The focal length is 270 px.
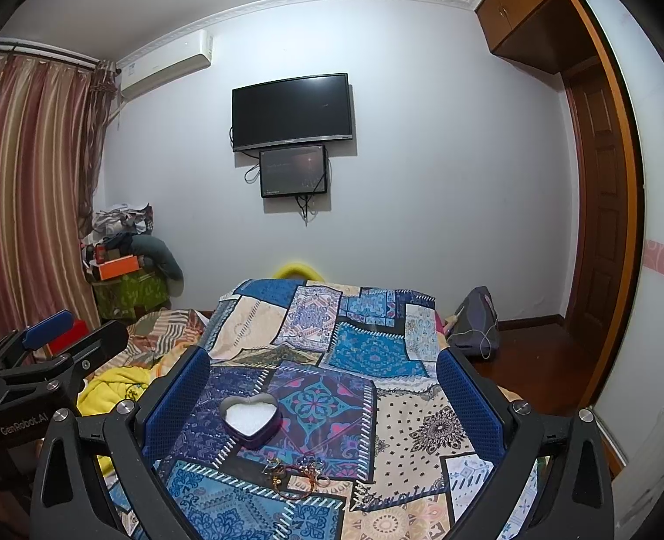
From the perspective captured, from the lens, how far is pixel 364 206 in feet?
5.127

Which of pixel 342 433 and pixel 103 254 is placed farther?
pixel 103 254

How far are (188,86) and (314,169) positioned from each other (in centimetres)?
121.5

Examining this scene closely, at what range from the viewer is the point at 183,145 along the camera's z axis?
153.2 cm

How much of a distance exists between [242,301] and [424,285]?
3.905 ft

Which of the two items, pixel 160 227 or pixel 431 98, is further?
pixel 160 227

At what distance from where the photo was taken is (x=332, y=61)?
4.379 ft

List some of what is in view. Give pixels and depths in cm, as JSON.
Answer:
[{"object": "heart-shaped box", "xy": [251, 420], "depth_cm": 36.3}]

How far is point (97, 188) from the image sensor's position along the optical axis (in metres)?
1.557

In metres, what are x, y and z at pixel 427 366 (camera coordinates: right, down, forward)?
(0.253, 0.252, 0.646)

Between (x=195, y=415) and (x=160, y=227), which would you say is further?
(x=160, y=227)

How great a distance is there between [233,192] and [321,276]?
30.84 inches

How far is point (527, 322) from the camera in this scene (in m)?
1.658

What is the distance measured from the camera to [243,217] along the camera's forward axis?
1635 mm

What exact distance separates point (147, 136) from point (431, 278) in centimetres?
231.6

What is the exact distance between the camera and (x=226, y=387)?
444mm

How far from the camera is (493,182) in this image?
1.446 metres

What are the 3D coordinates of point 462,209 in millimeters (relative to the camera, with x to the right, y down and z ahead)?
(820, -377, 1514)
